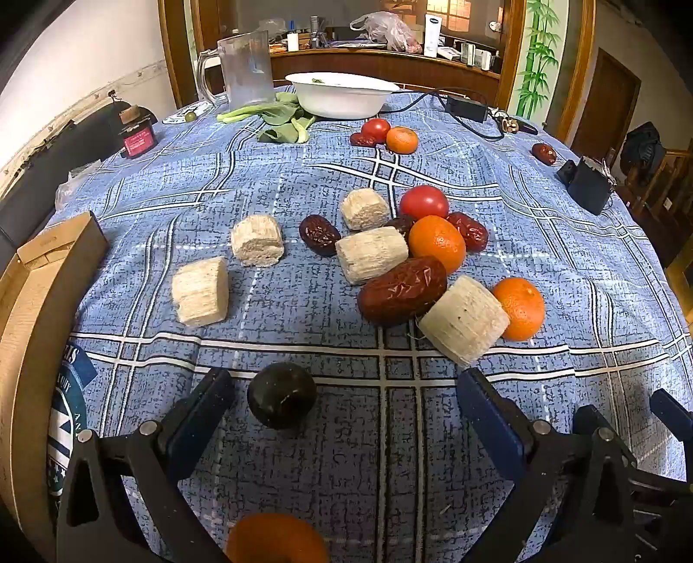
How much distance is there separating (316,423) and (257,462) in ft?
0.103

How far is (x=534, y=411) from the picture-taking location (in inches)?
3.82

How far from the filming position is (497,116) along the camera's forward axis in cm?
36.3

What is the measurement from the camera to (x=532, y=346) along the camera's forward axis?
119mm

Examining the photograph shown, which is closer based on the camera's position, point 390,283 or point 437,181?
point 390,283

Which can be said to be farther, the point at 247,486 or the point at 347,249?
the point at 347,249

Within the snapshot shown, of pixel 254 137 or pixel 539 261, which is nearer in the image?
pixel 539 261

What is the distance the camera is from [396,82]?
0.648 m

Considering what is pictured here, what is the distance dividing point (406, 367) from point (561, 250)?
0.174m

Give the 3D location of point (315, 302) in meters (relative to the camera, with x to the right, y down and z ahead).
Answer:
(-0.015, 0.005, 0.136)

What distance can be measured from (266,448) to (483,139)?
405 millimetres

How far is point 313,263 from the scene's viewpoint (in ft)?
0.498

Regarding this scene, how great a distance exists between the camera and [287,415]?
3.51 inches

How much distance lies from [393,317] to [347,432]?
2.11 inches

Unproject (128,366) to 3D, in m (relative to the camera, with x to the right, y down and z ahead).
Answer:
(-0.123, 0.042, 0.109)

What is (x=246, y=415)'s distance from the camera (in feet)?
0.333

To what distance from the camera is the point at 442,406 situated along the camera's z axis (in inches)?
4.10

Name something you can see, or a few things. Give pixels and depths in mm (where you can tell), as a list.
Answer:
- dark round fruit (282, 395): 90 mm
- small fruit group (381, 133): 240 mm
- round wooden tray (26, 325)
- power adapter (466, 106): 335 mm
- tomato (423, 202): 157 mm
- blue checked tablecloth (303, 165)
